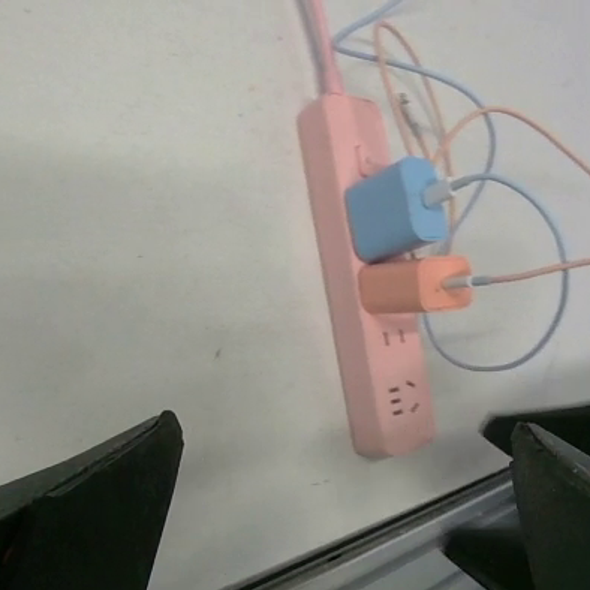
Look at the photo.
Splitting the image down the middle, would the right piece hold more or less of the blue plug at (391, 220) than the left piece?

more

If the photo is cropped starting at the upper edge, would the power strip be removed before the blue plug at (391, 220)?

yes

